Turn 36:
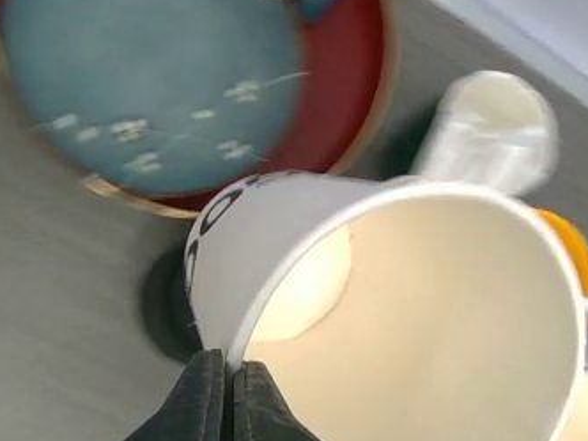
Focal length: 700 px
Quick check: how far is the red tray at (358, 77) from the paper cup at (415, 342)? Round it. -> roughly 15 inches
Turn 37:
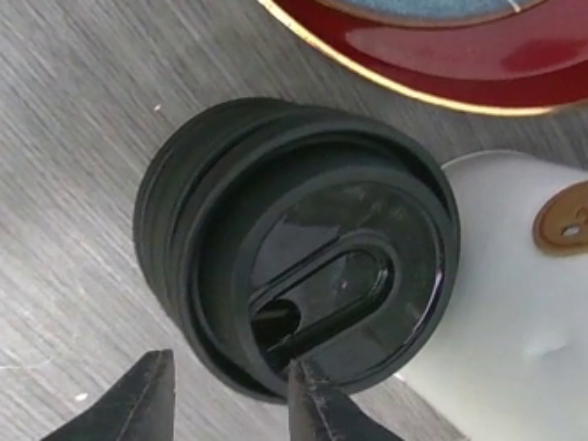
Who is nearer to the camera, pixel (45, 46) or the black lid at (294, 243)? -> the black lid at (294, 243)
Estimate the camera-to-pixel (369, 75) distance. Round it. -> roughly 9 inches
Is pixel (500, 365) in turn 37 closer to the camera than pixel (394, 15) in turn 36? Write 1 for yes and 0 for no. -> 1
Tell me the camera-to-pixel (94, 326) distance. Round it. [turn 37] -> roughly 10 inches
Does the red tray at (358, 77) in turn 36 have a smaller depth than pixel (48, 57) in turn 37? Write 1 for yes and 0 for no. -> 0
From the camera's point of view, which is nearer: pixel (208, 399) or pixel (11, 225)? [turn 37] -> pixel (11, 225)
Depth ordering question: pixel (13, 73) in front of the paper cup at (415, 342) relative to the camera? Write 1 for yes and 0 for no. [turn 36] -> 0
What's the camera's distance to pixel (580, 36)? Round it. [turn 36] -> roughly 25 inches
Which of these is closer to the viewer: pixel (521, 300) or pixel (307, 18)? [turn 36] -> pixel (521, 300)
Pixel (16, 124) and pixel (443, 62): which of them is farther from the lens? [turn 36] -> pixel (443, 62)
